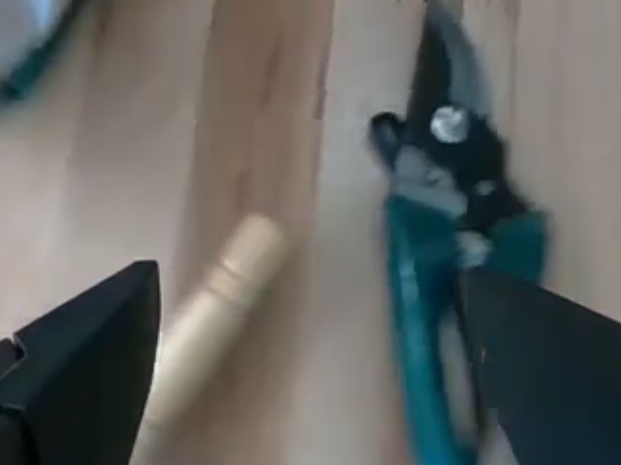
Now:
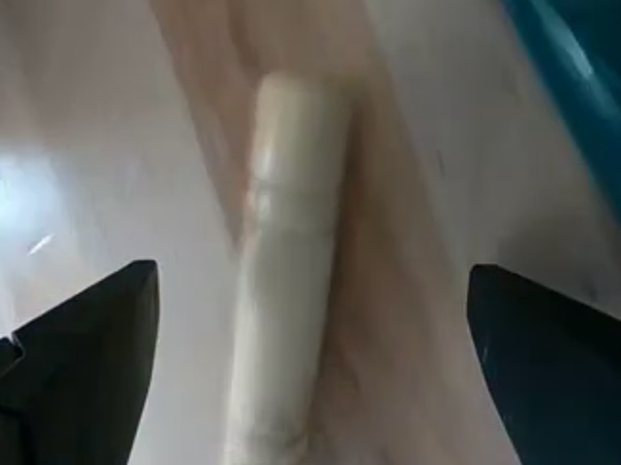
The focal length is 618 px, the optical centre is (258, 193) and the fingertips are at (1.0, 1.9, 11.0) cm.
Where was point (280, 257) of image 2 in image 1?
[218, 314]
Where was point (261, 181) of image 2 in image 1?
[226, 264]
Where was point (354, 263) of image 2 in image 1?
[253, 336]
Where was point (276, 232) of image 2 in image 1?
[222, 298]
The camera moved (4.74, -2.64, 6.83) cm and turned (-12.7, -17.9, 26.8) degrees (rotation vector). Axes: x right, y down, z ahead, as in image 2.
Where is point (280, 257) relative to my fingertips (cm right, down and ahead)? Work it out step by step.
Same point in image 1: (218, 314)
Lens distortion: small
Corrected for the turn = (218, 314) rotated by (12.7, 17.9, -26.8) degrees = (436, 141)
Shift in x = 436 - 280 = 156 px
Pixels from centre = 436 - 258 = 178 px
Depth = (focal length · move right - pixels from centre · move ahead) / shift = (618 · 4.74 - 178 · 6.83) / 156 = (2929.32 - 1215.74) / 156 = 1713.58 / 156 = 11.0 cm
Right of the camera = (x - centre x) · depth / focal length = (280 - 258) · 11.0 / 618 = 0.4 cm
Down from the camera = (y - centre y) · depth / focal length = (257 - 193) · 11.0 / 618 = 1.1 cm
Offset = (right, down, depth) - fingertips = (0.4, 1.1, 11.0) - (1.0, 1.9, 11.0) = (-0.6, -0.8, 0.0) cm
Between the fingers? yes
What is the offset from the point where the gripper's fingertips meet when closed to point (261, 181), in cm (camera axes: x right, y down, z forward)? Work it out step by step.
Same point in image 1: (226, 264)
Lens distortion: small
Corrected for the turn = (226, 264) rotated by (12.7, 17.9, -26.8) degrees = (421, 91)
Shift in x = 421 - 261 = 160 px
Pixels from centre = 421 - 258 = 163 px
Depth = (focal length · move right - pixels from centre · move ahead) / shift = (618 · 4.74 - 163 · 6.83) / 160 = (2929.32 - 1113.29) / 160 = 1816.03 / 160 = 11.4 cm
Right of the camera = (x - centre x) · depth / focal length = (261 - 258) · 11.4 / 618 = 0.1 cm
Down from the camera = (y - centre y) · depth / focal length = (181 - 193) · 11.4 / 618 = -0.2 cm
Offset = (right, down, depth) - fingertips = (0.1, -0.2, 11.4) - (1.0, 1.9, 11.0) = (-0.9, -2.1, 0.4) cm
Between the fingers? no
